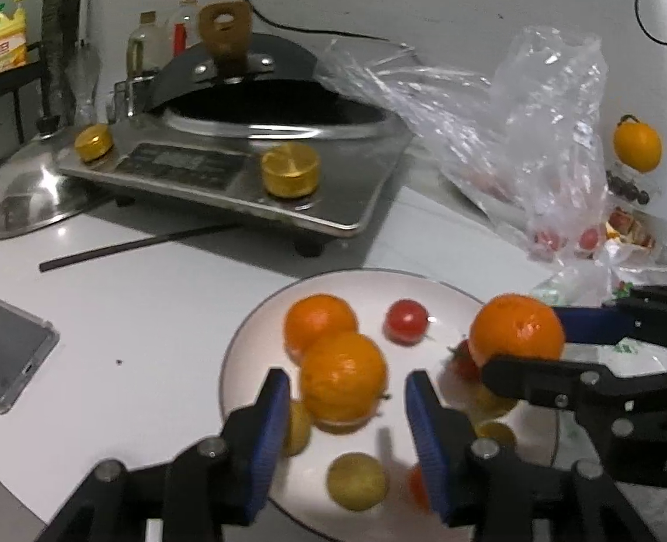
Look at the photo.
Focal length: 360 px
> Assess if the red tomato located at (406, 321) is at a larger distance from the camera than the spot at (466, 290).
nope
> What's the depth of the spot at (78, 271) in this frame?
25.1 cm
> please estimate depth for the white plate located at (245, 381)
16.6 cm
